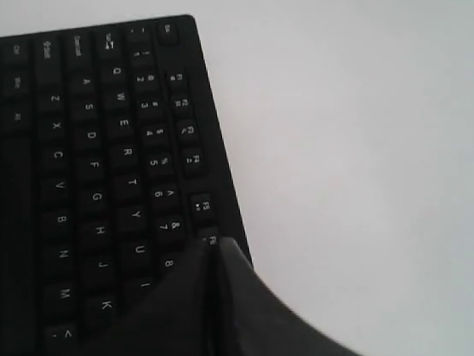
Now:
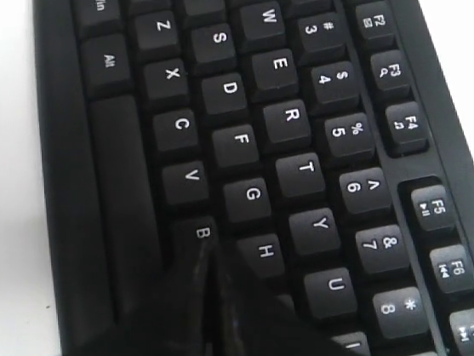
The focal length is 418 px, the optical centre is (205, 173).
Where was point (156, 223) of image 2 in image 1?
[33, 213]
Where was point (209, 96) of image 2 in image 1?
[78, 139]
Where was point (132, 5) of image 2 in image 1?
[37, 86]
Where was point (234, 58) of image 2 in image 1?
[96, 118]
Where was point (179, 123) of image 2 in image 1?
[56, 154]
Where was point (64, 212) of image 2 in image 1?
out of view
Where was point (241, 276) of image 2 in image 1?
on the gripper
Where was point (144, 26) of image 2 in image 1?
[43, 98]
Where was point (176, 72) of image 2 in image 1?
[59, 125]
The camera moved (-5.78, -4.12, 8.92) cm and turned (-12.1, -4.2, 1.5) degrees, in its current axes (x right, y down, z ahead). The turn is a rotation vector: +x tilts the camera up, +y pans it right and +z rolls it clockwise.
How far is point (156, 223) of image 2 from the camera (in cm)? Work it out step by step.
Same point in image 1: (33, 213)
Lens distortion: small
With the camera's turn undone = (33, 213) rotated by (12.1, 4.2, -1.5) degrees = (68, 128)
Shift in y = 128 − 223 = -95 px
Pixels from centre = 128 − 173 = -45 px
Depth = (focal length × move down − pixels from centre × move ahead) / shift = (418 × (-4.12) − (-45) × 8.92) / (-95) = (-1722.16 − (-401.4)) / (-95) = -1320.76 / (-95) = 13.9 cm
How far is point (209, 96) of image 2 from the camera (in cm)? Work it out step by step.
Same point in image 1: (78, 139)
Lens distortion: small
With the camera's turn undone = (78, 139) rotated by (12.1, 4.2, -1.5) degrees = (105, 52)
Shift in x = 105 − 209 = -104 px
Pixels from centre = 105 − 205 = -100 px
Depth = (focal length × move right − pixels from centre × move ahead) / shift = (418 × (-5.78) − (-100) × 8.92) / (-104) = (-2416.04 − (-892)) / (-104) = -1524.04 / (-104) = 14.7 cm
